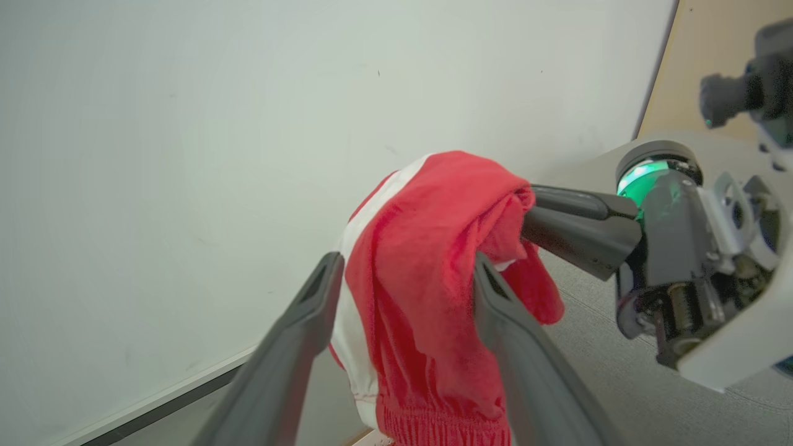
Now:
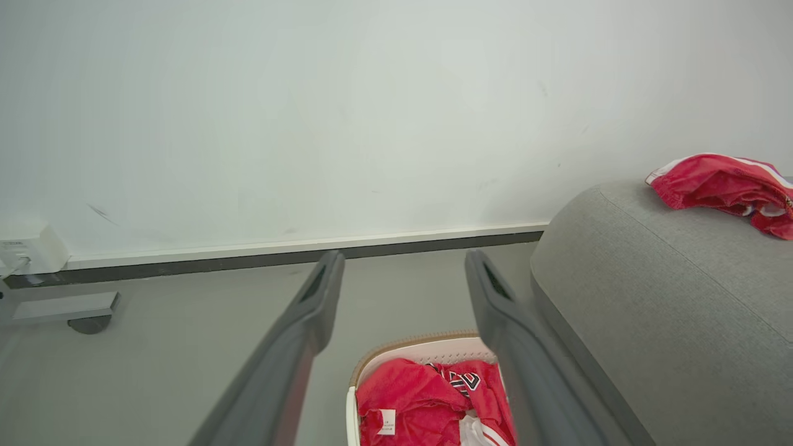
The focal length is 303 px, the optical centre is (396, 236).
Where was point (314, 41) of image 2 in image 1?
[159, 182]
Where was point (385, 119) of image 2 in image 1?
[261, 223]
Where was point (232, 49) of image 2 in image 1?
[71, 216]
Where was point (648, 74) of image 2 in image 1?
[483, 110]
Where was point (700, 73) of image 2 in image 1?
[524, 95]
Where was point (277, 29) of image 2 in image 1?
[114, 183]
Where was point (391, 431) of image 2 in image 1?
out of view
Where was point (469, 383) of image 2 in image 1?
out of view
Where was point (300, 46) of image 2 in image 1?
[146, 190]
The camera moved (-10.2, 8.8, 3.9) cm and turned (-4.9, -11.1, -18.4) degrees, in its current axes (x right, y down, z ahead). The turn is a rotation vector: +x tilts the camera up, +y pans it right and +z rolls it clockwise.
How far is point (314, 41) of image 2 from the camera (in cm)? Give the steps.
Match in image 1: (159, 182)
Lens distortion: small
With the camera's turn undone = (159, 182) rotated by (4.9, 11.1, 18.4) degrees = (266, 105)
Disparity in y = 105 - 41 = 64 px
Pixels from centre = 105 - 236 = -131 px
Depth = (focal length * move down - pixels from centre * move ahead) / disparity = (303 * 8.8 - (-131) * 3.9) / 64 = (2666.4 - (-510.9)) / 64 = 3177.3 / 64 = 49.6 cm
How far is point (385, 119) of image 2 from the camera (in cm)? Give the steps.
Match in image 1: (261, 223)
Lens distortion: small
With the camera's turn undone = (261, 223) rotated by (4.9, 11.1, 18.4) degrees = (339, 168)
Disparity in y = 168 - 119 = 49 px
Pixels from centre = 168 - 236 = -68 px
Depth = (focal length * move down - pixels from centre * move ahead) / disparity = (303 * 8.8 - (-68) * 3.9) / 49 = (2666.4 - (-265.2)) / 49 = 2931.6 / 49 = 59.8 cm
